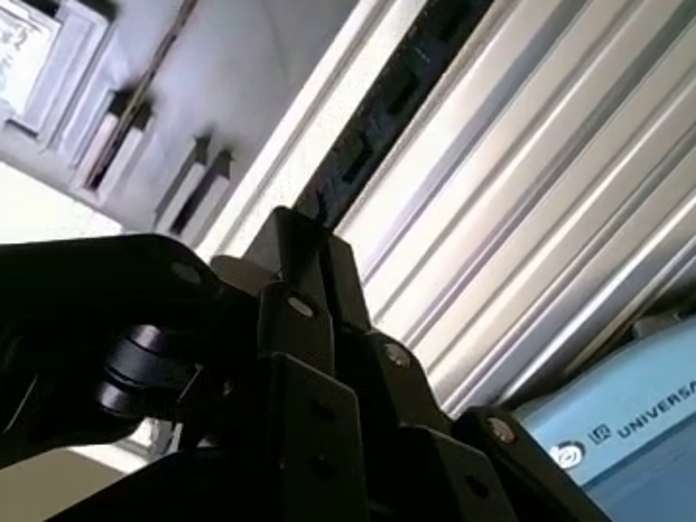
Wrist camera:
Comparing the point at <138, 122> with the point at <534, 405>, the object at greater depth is the point at <534, 405>.
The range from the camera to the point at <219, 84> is twenty-nine centimetres.
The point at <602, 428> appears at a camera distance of thirty-five centimetres.
